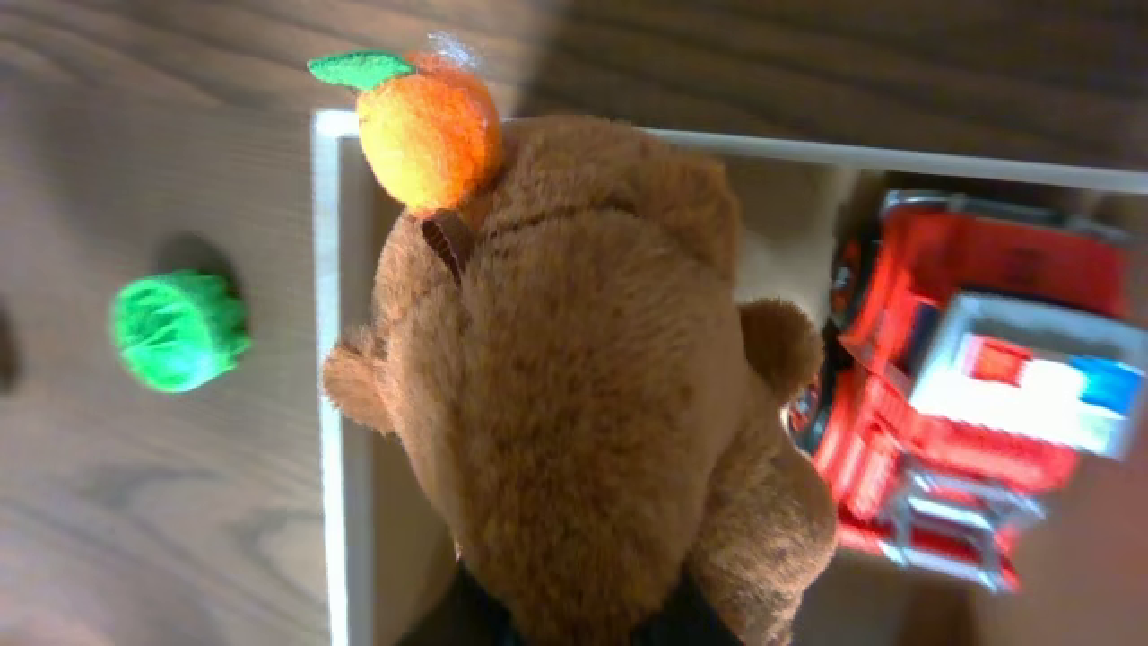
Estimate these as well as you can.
<question>If the camera rolled a half turn around its lens axis, which side of the image would the green round toy be on, right or left?</question>
<answer>right</answer>
<question>A curtain drawn across the picture starting from the left side would cover which first, the green round toy or the plush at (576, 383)?</question>
<answer>the green round toy</answer>
<question>Of the plush and the green round toy, is the plush the one that isn't nearer the camera?</question>
<answer>no</answer>
<question>Using a depth slice that isolates whichever of the green round toy and the plush is nearer, would the slice exclude the plush?</question>
<answer>no</answer>
